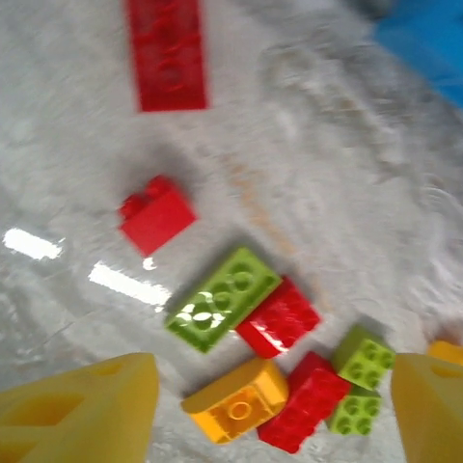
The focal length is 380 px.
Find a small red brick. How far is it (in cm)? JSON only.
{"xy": [156, 215], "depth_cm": 17.3}
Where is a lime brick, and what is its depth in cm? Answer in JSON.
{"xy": [223, 298], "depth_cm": 21.8}
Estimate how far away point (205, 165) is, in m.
0.202
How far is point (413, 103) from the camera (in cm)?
22.1
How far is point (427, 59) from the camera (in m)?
0.171
